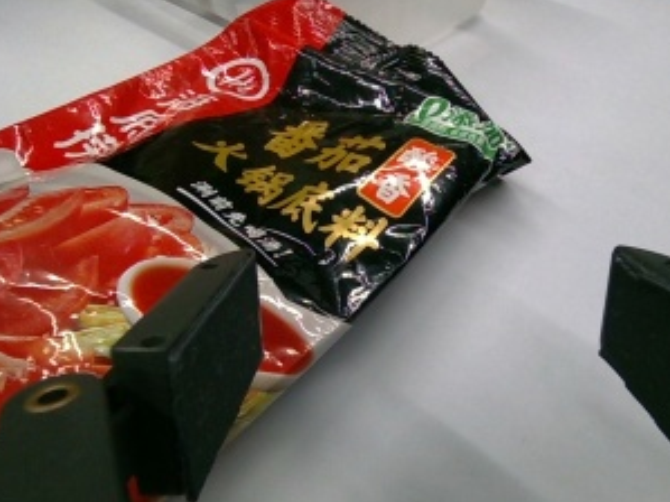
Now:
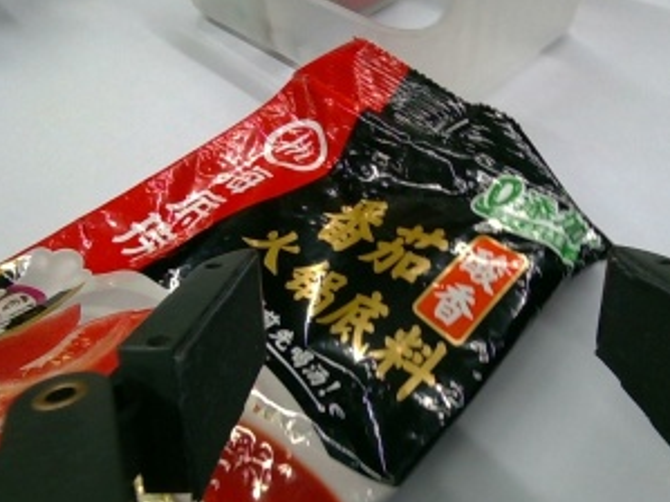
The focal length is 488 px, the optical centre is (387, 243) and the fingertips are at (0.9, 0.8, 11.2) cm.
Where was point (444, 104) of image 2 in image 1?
[378, 45]
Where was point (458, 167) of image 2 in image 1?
[393, 92]
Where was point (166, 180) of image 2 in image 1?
[110, 98]
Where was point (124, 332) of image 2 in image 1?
[79, 204]
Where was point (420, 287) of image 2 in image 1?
[362, 177]
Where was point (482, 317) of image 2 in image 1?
[418, 195]
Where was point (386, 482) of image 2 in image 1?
[341, 319]
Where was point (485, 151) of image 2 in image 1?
[415, 81]
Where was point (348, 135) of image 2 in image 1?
[290, 68]
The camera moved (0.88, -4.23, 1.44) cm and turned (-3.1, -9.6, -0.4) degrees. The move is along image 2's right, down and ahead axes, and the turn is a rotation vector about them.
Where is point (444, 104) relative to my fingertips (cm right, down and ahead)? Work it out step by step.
Same point in image 1: (378, 45)
Lens distortion: small
Without the rotation = (378, 45) rotated by (3.1, 9.6, 0.4) degrees = (463, 11)
Shift in y = 11 - 104 = -93 px
Pixels from centre = 11 - 243 = -232 px
Depth = (focal length * move down - pixels from centre * move ahead) / shift = (488 * (-4.23) - (-232) * 1.44) / (-93) = (-2064.24 - (-334.08)) / (-93) = -1730.16 / (-93) = 18.6 cm
Right of the camera = (x - centre x) * depth / focal length = (444 - 387) * 18.6 / 488 = 2.2 cm
Down from the camera = (y - centre y) * depth / focal length = (104 - 243) * 18.6 / 488 = -5.3 cm
From the fingertips = (right, down, depth) - fingertips = (2.2, -5.3, 18.6) - (0.9, 0.8, 11.2) = (1.3, -6.1, 7.4) cm
If I closed now, would that point be between the fingertips? no
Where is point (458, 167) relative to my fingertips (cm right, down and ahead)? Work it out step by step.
Same point in image 1: (393, 92)
Lens distortion: small
Without the rotation = (393, 92) rotated by (3.1, 9.6, 0.4) degrees = (478, 60)
Shift in y = 60 - 167 = -107 px
Pixels from centre = 60 - 243 = -183 px
Depth = (focal length * move down - pixels from centre * move ahead) / shift = (488 * (-4.23) - (-183) * 1.44) / (-107) = (-2064.24 - (-263.52)) / (-107) = -1800.72 / (-107) = 16.8 cm
Right of the camera = (x - centre x) * depth / focal length = (458 - 387) * 16.8 / 488 = 2.4 cm
Down from the camera = (y - centre y) * depth / focal length = (167 - 243) * 16.8 / 488 = -2.6 cm
From the fingertips = (right, down, depth) - fingertips = (2.4, -2.6, 16.8) - (0.9, 0.8, 11.2) = (1.5, -3.4, 5.6) cm
If I closed now, would that point be between the fingertips? no
